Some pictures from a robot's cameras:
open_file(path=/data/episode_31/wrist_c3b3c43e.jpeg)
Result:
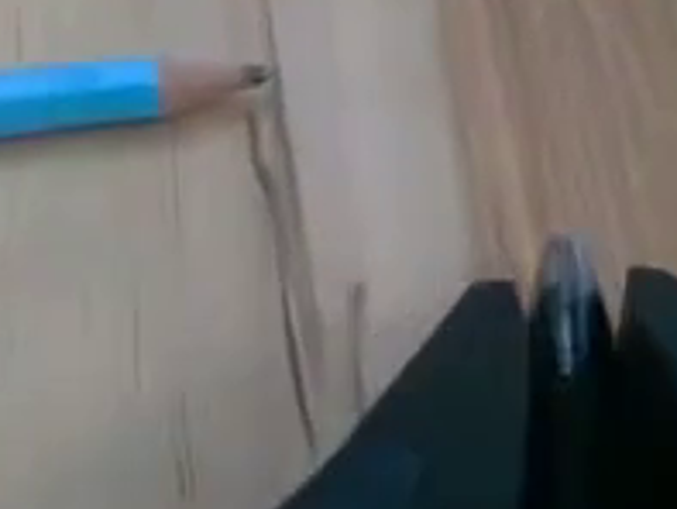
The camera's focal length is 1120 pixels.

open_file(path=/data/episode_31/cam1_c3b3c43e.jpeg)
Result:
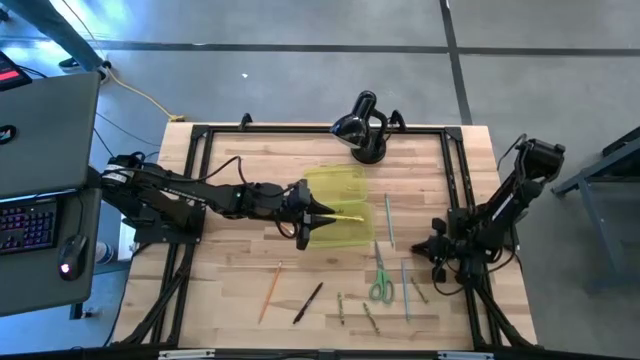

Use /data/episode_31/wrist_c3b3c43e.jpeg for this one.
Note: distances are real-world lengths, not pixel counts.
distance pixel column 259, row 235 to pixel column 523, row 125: 3 centimeters
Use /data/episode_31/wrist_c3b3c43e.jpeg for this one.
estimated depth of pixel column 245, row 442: 10 centimeters
